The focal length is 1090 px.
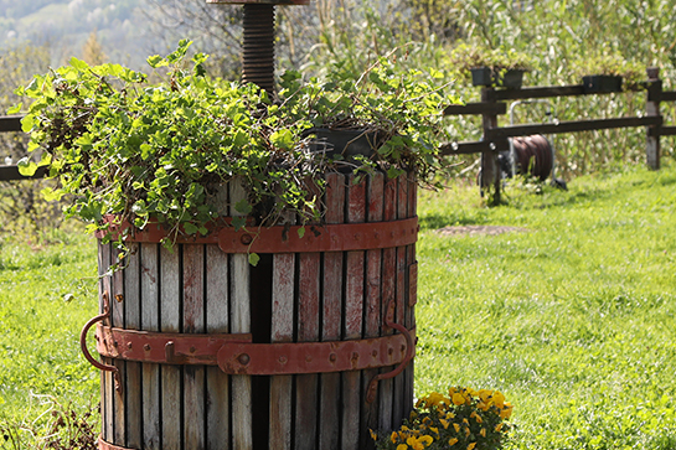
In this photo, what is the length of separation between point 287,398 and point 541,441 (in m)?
1.93

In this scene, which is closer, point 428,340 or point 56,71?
point 56,71

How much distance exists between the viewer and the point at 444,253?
953 cm

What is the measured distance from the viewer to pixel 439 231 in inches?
421

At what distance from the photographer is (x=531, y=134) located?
12.9m

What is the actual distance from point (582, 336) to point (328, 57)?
764 centimetres

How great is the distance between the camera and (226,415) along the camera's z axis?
11.6ft

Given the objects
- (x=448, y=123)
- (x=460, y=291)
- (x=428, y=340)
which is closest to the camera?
(x=428, y=340)

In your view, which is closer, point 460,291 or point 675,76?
point 460,291

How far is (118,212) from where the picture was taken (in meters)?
3.50

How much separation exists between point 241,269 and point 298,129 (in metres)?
0.49

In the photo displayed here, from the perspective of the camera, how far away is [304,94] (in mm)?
3771

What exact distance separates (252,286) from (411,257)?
610 mm

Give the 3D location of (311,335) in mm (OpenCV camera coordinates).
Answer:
(-86, 356, 3537)

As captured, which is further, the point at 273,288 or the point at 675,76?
the point at 675,76

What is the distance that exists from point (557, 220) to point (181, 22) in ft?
79.4

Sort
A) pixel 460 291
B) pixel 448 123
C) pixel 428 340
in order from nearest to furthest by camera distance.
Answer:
pixel 428 340, pixel 460 291, pixel 448 123

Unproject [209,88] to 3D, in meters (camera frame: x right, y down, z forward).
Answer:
(-0.43, -0.45, 3.59)

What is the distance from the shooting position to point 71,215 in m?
3.63

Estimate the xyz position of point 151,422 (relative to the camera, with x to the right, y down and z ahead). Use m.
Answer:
(-0.62, 0.65, 3.61)

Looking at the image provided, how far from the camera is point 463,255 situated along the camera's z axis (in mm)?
9441

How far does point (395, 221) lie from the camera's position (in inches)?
146

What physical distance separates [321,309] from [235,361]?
1.08 ft
